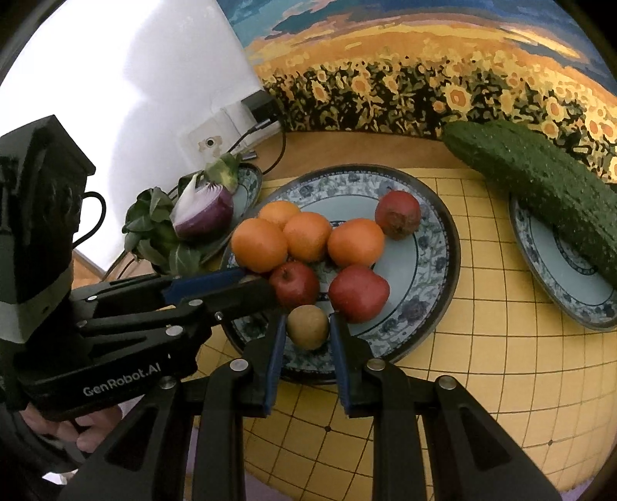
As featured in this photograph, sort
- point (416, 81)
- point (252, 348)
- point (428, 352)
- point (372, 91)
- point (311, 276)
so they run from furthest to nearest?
point (372, 91) → point (416, 81) → point (311, 276) → point (428, 352) → point (252, 348)

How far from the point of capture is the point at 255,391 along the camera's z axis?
69mm

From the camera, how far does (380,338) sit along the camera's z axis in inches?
4.70

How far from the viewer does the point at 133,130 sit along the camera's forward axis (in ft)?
0.85

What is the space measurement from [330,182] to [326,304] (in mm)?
112

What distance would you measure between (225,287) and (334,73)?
26.2 cm

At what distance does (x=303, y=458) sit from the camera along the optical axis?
0.10 metres

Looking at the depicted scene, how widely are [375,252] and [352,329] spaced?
0.151 ft

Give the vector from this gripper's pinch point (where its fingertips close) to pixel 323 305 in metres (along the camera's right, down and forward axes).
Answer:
(0.008, -0.007, 0.020)

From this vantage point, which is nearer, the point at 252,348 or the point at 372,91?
the point at 252,348

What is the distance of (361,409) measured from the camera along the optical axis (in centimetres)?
6.4

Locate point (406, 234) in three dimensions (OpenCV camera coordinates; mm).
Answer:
(62, -15, 142)

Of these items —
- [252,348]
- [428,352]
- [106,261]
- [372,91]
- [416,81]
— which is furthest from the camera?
[106,261]

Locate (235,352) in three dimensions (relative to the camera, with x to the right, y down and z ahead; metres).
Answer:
(-0.054, 0.069, 0.159)

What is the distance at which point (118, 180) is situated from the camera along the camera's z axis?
298 mm

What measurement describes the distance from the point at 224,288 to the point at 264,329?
0.05 m

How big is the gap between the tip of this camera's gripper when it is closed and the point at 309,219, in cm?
6.5

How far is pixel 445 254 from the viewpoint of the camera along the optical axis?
12.4 cm

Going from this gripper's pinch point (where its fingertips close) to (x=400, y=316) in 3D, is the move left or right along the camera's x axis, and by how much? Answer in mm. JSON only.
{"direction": "right", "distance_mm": 50}

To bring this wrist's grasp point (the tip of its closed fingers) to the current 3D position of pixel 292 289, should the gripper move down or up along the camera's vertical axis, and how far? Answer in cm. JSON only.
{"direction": "up", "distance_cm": 1.9}

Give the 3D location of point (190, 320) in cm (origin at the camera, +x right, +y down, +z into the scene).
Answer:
(-5.1, 2.7, 9.1)

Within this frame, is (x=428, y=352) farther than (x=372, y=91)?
No

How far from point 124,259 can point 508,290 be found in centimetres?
54.4

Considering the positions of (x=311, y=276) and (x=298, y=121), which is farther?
(x=298, y=121)

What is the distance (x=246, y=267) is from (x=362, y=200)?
0.347 ft

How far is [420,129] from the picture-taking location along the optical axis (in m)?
0.21

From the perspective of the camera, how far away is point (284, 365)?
12.7cm
